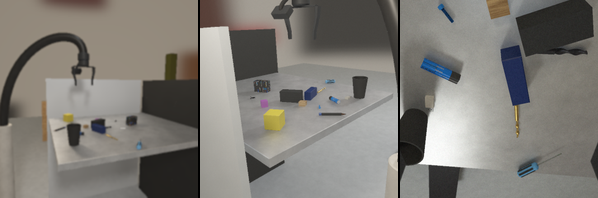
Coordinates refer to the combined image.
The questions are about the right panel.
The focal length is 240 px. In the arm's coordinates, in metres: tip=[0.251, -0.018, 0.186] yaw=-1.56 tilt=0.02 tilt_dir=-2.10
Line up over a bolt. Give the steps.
Bolt: at (445, 12)
Where the gripper would land: (491, 5)
Error right in the image ~ -0.066 m
Error up in the image ~ -0.012 m
Image right, in the arm's axes = (cos(yaw), sin(yaw)) = (cos(-1.56), sin(-1.56)) = (0.011, -1.000)
Image up, in the arm's axes = (-sin(yaw), cos(yaw)) = (1.000, 0.011)
Move = error right * image right + error up * image up = -0.066 * (0.011, -1.000) + (-0.012) * (1.000, 0.011) = (-0.013, 0.066) m
Target = tip + move = (0.251, -0.018) + (-0.013, 0.066) = (0.238, 0.048) m
Length of the move = sqrt((-0.013)**2 + 0.066**2) = 0.067 m
Lined up to begin with (within 0.02 m)? 0.067 >= 0.02, so no
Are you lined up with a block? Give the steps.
Block: at (498, 8)
Where the gripper would land: (491, 5)
Error right in the image ~ 0.009 m
Error up in the image ~ -0.004 m
Image right, in the arm's axes = (cos(yaw), sin(yaw)) = (cos(-1.56), sin(-1.56)) = (0.011, -1.000)
Image up, in the arm's axes = (-sin(yaw), cos(yaw)) = (1.000, 0.011)
Move = error right * image right + error up * image up = 0.009 * (0.011, -1.000) + (-0.004) * (1.000, 0.011) = (-0.004, -0.009) m
Target = tip + move = (0.251, -0.018) + (-0.004, -0.009) = (0.247, -0.027) m
Length of the move = sqrt((-0.004)**2 + (-0.009)**2) = 0.010 m
Lined up (within 0.02 m)? 0.010 < 0.02, so yes
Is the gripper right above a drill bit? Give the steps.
Drill bit: at (564, 51)
Where the gripper would land: (491, 5)
Error right in the image ~ 0.115 m
Error up in the image ~ -0.076 m
Image right, in the arm's axes = (cos(yaw), sin(yaw)) = (cos(-1.56), sin(-1.56)) = (0.011, -1.000)
Image up, in the arm's axes = (-sin(yaw), cos(yaw)) = (1.000, 0.011)
Move = error right * image right + error up * image up = 0.115 * (0.011, -1.000) + (-0.076) * (1.000, 0.011) = (-0.075, -0.116) m
Target = tip + move = (0.251, -0.018) + (-0.075, -0.116) = (0.176, -0.134) m
Length of the move = sqrt((-0.075)**2 + (-0.116)**2) = 0.138 m
Lined up (within 0.02 m)? 0.138 >= 0.02, so no
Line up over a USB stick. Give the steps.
USB stick: at (429, 103)
Where the gripper would land: (491, 5)
Error right in the image ~ -0.121 m
Error up in the image ~ -0.174 m
Image right, in the arm's axes = (cos(yaw), sin(yaw)) = (cos(-1.56), sin(-1.56)) = (0.011, -1.000)
Image up, in the arm's axes = (-sin(yaw), cos(yaw)) = (1.000, 0.011)
Move = error right * image right + error up * image up = -0.121 * (0.011, -1.000) + (-0.174) * (1.000, 0.011) = (-0.175, 0.119) m
Target = tip + move = (0.251, -0.018) + (-0.175, 0.119) = (0.076, 0.101) m
Length of the move = sqrt((-0.175)**2 + 0.119**2) = 0.212 m
Lined up to begin with (within 0.02 m)? 0.212 >= 0.02, so no
